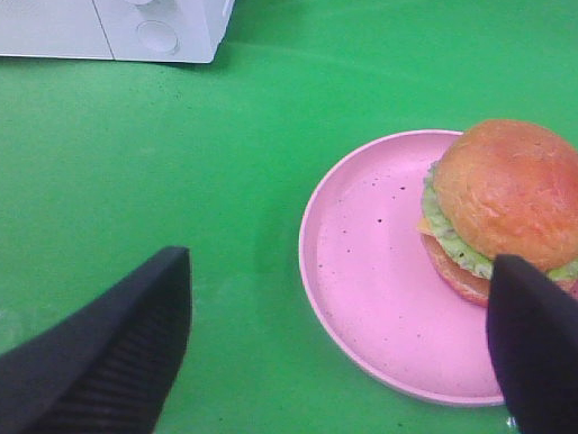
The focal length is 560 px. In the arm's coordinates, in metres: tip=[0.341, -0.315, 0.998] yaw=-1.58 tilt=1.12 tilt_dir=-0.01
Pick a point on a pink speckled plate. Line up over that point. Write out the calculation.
Pink speckled plate: pixel (368, 277)
Spot straight below the gripper: below the picture
Offset right in the picture ≈ 0.024 m
Offset up in the picture ≈ 0.144 m
Picture right, in the arm's axes = (cos(yaw), sin(yaw)) = (cos(-1.58), sin(-1.58)) = (-0.009, -1.000)
Picture up, in the arm's axes = (-sin(yaw), cos(yaw)) = (1.000, -0.009)
Move = offset right × picture right + offset up × picture up = 0.024 × (-0.009, -1.000) + 0.144 × (1.000, -0.009) = (0.144, -0.025) m
New position = tip + move = (0.341, -0.315) + (0.144, -0.025) = (0.485, -0.340) m
Length of the move = √(0.144² + (-0.025)²) = 0.146 m
Lined up already (within 0.02 m)? 0.146 ≥ 0.02, so no
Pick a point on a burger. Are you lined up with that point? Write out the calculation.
Burger: pixel (512, 199)
Spot straight below the gripper: below the picture
Offset right in the picture ≈ 0.101 m
Offset up in the picture ≈ 0.139 m
Picture right, in the arm's axes = (cos(yaw), sin(yaw)) = (cos(-1.58), sin(-1.58)) = (-0.009, -1.000)
Picture up, in the arm's axes = (-sin(yaw), cos(yaw)) = (1.000, -0.009)
Move = offset right × picture right + offset up × picture up = 0.101 × (-0.009, -1.000) + 0.139 × (1.000, -0.009) = (0.138, -0.102) m
New position = tip + move = (0.341, -0.315) + (0.138, -0.102) = (0.479, -0.417) m
Length of the move = √(0.138² + (-0.102)²) = 0.172 m
Lined up (within 0.02 m)? 0.172 ≥ 0.02, so no
